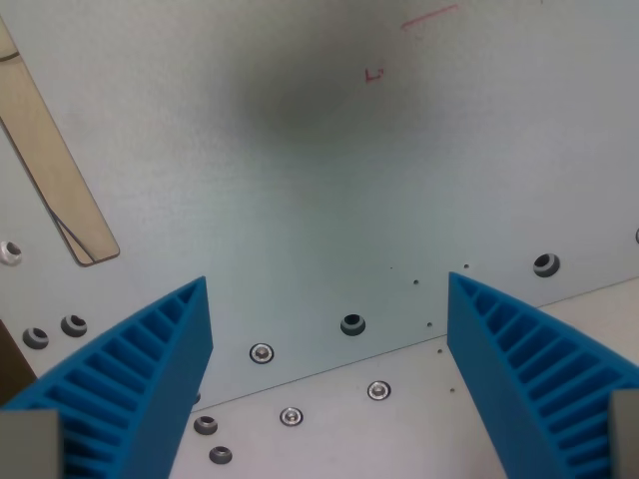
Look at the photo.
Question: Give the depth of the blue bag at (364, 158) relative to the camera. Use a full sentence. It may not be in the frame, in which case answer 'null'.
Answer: null

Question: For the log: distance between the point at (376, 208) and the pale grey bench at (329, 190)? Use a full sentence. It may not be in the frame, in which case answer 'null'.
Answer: The vector from the point at (376, 208) to the pale grey bench at (329, 190) has a length of 34 mm.

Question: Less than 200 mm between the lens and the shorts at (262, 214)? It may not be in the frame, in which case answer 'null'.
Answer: null

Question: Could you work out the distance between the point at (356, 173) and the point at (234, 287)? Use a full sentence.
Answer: Measured point to point, the point at (356, 173) and the point at (234, 287) are 119 mm apart.

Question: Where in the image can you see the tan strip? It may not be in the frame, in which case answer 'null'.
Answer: (50, 170)

